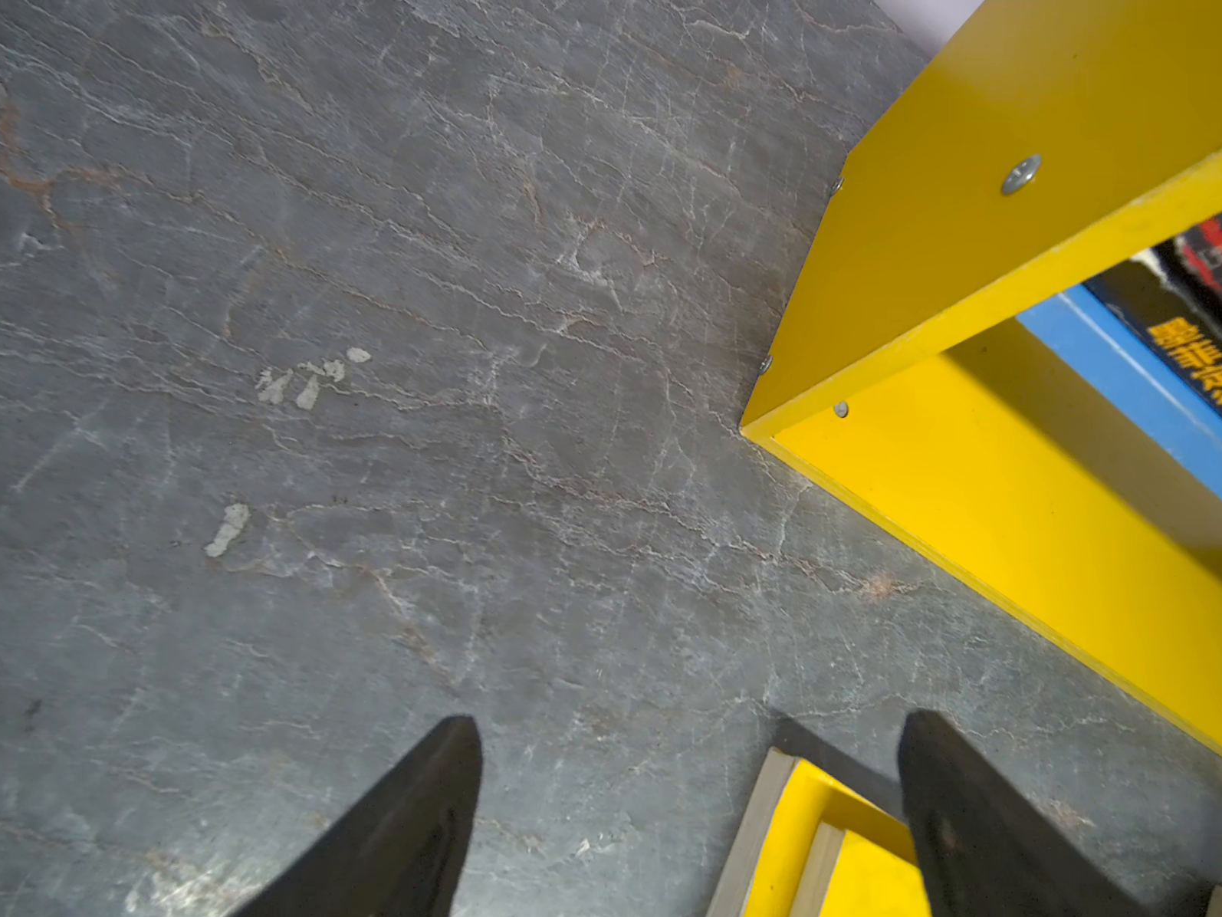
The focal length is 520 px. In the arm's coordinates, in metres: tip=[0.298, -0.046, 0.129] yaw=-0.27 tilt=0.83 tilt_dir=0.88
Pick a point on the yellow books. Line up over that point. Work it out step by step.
Yellow books: pixel (803, 836)
Spot straight below the gripper: (547, 675)
Offset right in the image ≈ 0.100 m
Offset up in the image ≈ -0.059 m
Image right, in the arm's axes = (cos(yaw), sin(yaw)) = (cos(-0.27), sin(-0.27)) = (0.964, -0.267)
Image up, in the arm's axes = (-sin(yaw), cos(yaw)) = (0.267, 0.964)
Move = offset right × image right + offset up × image up = 0.100 × (0.964, -0.267) + (-0.059) × (0.267, 0.964) = (0.081, -0.084) m
Target = tip + move = (0.298, -0.046) + (0.081, -0.084) = (0.379, -0.130) m
Length of the move = √(0.081² + (-0.084)²) = 0.117 m
Lined up already (within 0.02 m)? 0.117 ≥ 0.02, so no
